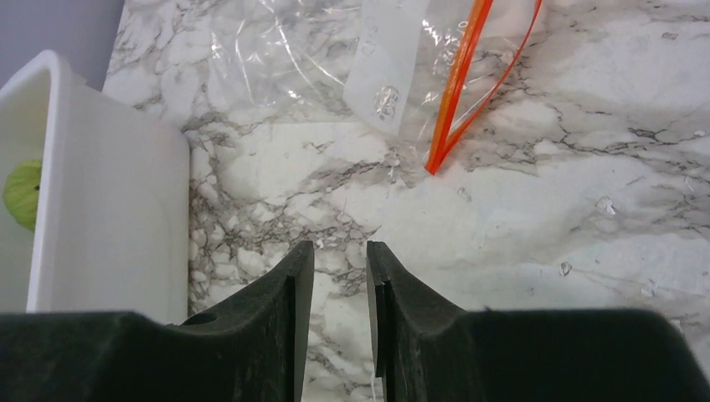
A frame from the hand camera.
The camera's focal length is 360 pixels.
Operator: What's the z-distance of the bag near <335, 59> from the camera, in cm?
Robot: 33.9 cm
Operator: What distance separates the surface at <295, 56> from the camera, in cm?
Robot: 36.4 cm
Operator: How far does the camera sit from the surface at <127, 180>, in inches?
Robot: 13.1 in
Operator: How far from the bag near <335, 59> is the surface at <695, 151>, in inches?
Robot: 10.7 in
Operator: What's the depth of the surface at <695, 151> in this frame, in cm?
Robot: 20.1 cm
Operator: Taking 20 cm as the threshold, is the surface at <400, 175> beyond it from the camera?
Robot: yes
